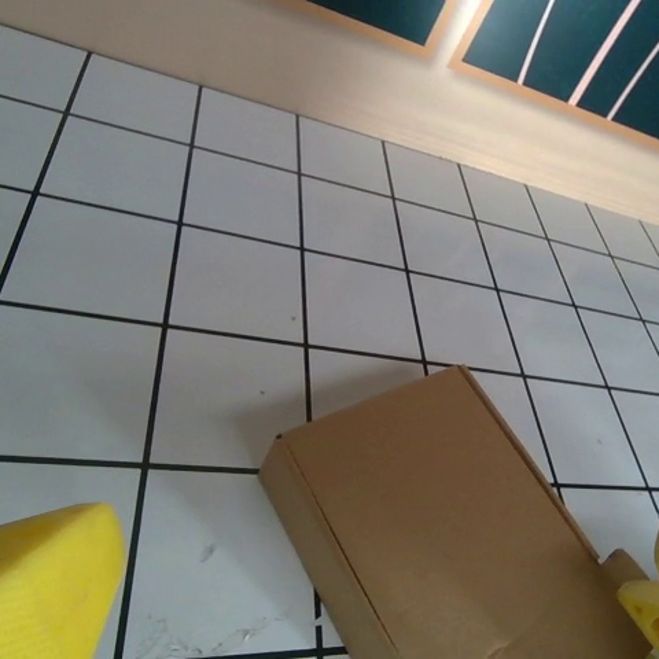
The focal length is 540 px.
How much left-right adjustment before the fingers are lined up with the box @ <440, 548> (cm)? Digits only. Positive means right.
3.0
fingertips to the box @ <440, 548>, forward component along the approach axis only (cm)? Digits only.
14.4
